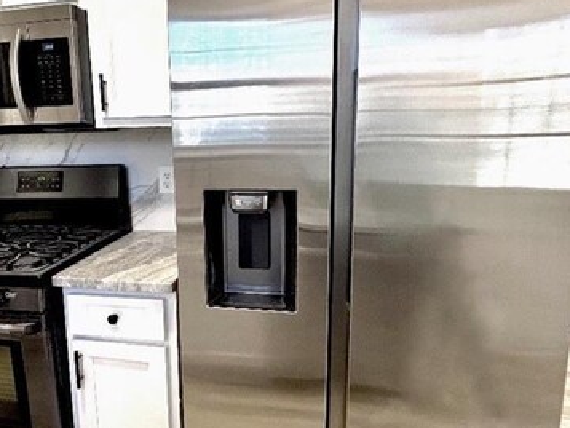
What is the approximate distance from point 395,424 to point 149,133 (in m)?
1.48

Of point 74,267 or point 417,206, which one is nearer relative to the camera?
point 417,206

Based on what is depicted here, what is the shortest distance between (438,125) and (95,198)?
149 centimetres

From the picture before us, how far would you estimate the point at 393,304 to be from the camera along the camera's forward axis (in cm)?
125

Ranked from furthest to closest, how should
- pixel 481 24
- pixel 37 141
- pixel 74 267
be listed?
pixel 37 141 > pixel 74 267 > pixel 481 24

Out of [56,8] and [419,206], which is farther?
[56,8]

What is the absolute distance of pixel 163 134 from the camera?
79.8 inches

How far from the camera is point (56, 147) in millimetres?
2072

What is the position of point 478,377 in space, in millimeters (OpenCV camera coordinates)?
(476, 414, 1280)

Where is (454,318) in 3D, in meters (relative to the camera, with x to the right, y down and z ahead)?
(0.41, 0.26, 1.25)

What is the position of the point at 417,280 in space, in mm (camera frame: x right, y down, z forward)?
(320, 164, 1233)

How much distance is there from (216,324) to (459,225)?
0.68 metres

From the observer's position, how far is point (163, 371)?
1488 millimetres

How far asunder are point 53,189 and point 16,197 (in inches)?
7.9

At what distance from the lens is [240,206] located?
4.09 ft

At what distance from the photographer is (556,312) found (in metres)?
1.23

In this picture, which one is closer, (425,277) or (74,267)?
(425,277)

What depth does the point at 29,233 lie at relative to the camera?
192cm

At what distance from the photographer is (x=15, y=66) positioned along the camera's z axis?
1554 mm

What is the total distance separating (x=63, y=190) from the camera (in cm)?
200

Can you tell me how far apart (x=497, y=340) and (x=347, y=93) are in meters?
0.72

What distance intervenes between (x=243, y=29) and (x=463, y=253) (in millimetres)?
776

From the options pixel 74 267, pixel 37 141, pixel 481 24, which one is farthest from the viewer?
pixel 37 141
